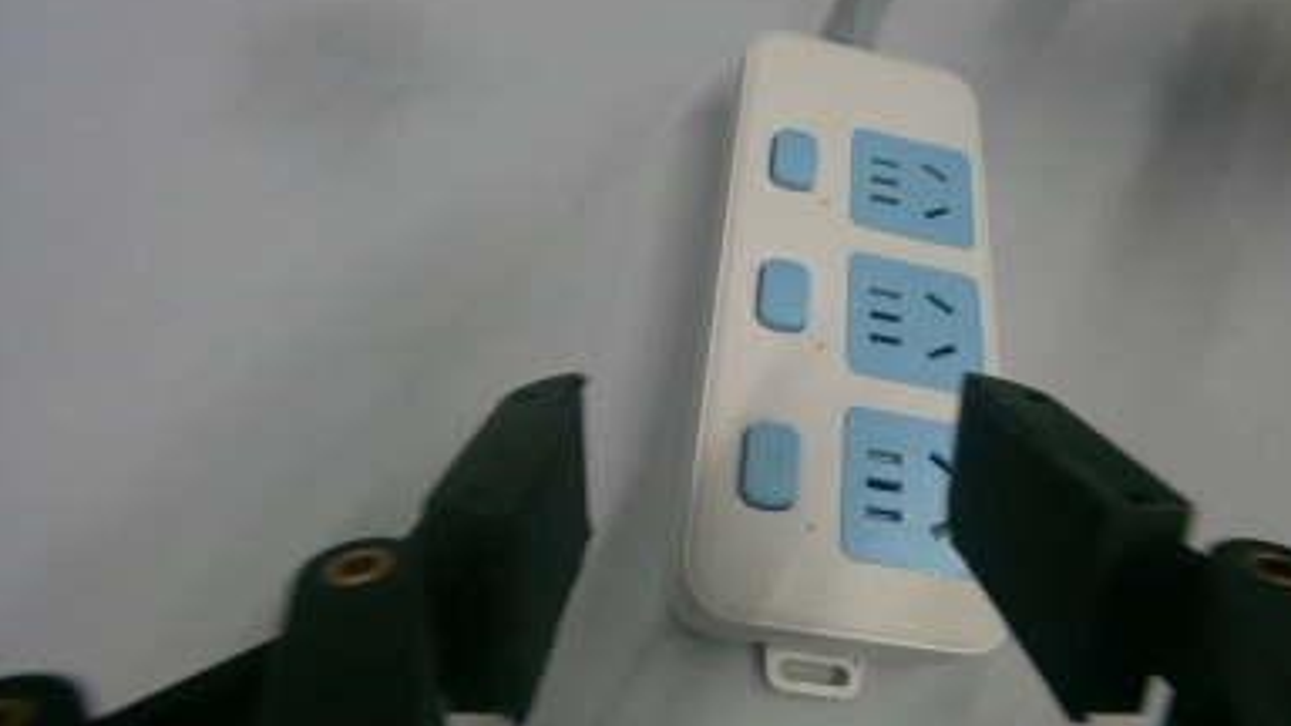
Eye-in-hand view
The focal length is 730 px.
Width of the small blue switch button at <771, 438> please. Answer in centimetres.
1.2cm
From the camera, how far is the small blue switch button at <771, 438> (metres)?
0.156m
